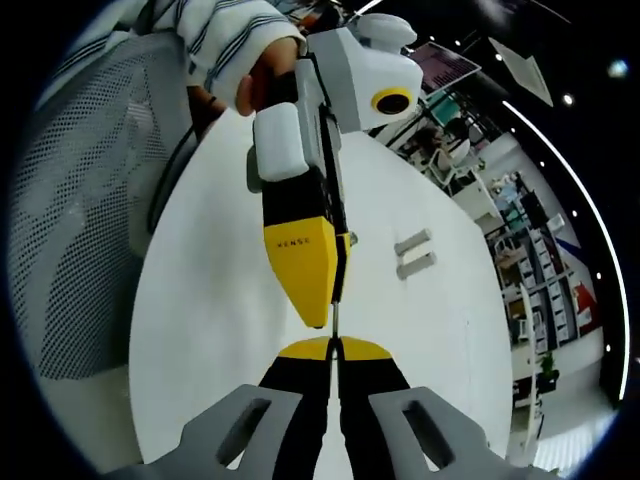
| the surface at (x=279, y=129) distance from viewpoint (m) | 0.08 |
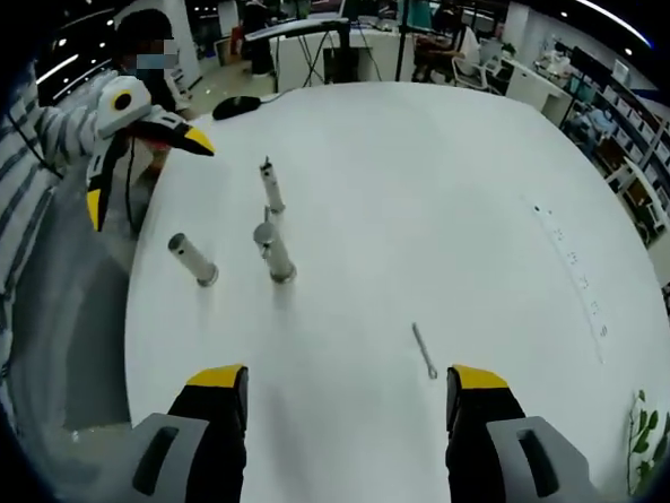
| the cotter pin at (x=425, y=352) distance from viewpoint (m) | 0.18 |
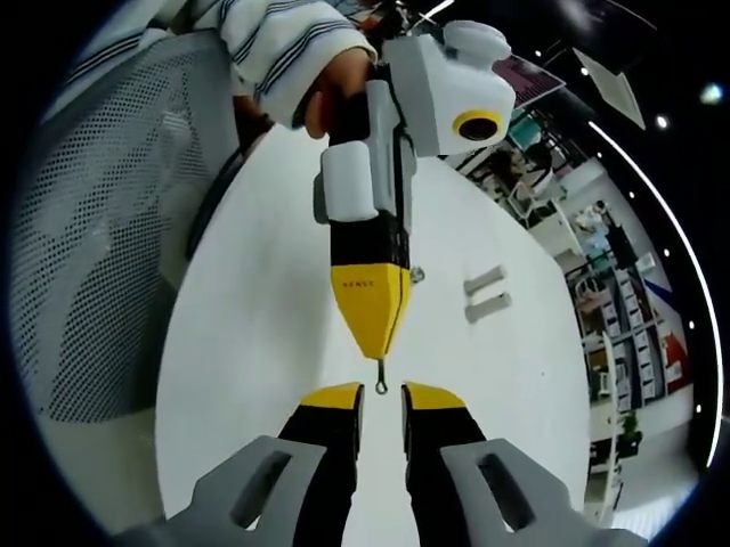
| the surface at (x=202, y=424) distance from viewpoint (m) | 0.11 |
